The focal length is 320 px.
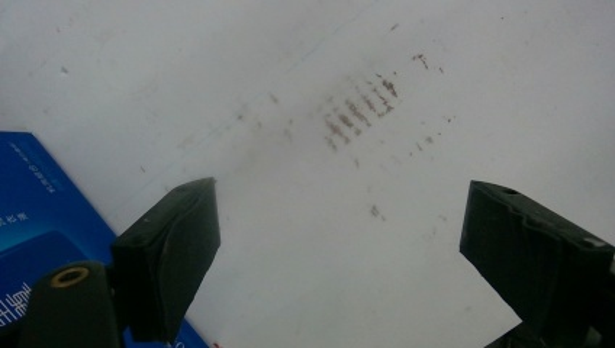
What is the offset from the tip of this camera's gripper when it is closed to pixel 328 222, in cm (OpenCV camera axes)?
(0.8, 3.4, 15.6)

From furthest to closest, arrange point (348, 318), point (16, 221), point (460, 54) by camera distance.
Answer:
point (348, 318)
point (460, 54)
point (16, 221)

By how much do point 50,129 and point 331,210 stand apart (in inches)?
9.67

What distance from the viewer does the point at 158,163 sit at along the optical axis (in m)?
0.264

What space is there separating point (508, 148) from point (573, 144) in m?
0.055

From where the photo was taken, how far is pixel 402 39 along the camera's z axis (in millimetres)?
254

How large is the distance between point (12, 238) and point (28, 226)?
1.5 centimetres

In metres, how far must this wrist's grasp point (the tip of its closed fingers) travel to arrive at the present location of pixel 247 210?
0.168

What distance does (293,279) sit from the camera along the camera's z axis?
274 mm

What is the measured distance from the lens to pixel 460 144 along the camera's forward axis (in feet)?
0.862

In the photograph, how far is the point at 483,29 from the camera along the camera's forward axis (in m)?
0.253

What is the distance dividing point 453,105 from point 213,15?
0.208 m

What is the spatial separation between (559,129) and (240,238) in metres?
0.284

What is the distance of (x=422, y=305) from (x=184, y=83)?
279 millimetres

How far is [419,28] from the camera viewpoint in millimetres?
253

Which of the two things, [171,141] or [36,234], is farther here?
[171,141]

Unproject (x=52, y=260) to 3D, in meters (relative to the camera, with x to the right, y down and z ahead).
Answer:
(-0.166, 0.056, 0.203)

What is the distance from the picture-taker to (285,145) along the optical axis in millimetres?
263

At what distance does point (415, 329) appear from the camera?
279 millimetres

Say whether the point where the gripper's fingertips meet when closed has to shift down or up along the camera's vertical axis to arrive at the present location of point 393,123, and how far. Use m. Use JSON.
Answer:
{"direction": "up", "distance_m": 0.049}

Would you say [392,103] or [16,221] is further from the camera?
[392,103]

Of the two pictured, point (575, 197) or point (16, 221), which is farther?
point (575, 197)

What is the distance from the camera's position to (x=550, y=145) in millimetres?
263

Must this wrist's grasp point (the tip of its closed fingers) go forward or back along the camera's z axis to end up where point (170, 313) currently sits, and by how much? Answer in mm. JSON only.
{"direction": "back", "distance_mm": 43}

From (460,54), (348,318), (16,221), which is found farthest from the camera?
(348,318)

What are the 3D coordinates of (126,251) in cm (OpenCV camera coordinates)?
(-3.6, 1.5, 6.3)

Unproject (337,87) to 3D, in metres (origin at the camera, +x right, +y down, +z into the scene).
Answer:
(0.024, -0.071, 0.258)
